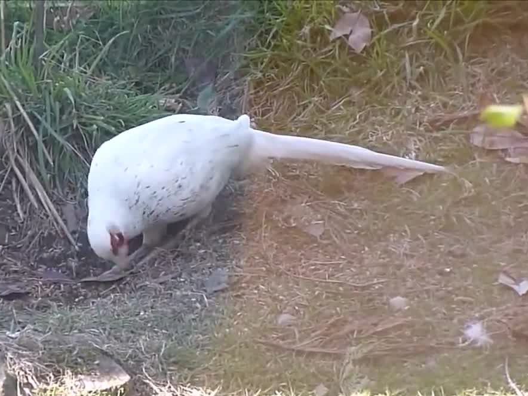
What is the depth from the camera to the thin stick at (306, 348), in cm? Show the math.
Edge pixels: (259, 343), (345, 353)
Actual size across the line of sight ≈ 16.8 cm
Size in the image = √((345 − 259)² + (353 − 343)²) = 87 px
Focal length ≈ 4720 px
Distance = focal length × actual size / size in the image = 4720 × 16.8 / 87 = 911.4 cm
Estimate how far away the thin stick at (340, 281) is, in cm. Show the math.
Edge pixels: (283, 272), (384, 281)
Actual size across the line of sight ≈ 19.9 cm
Size in the image = √((384 − 283)² + (281 − 272)²) = 101 px
Distance = focal length × actual size / size in the image = 4720 × 19.9 / 101 = 930.0 cm
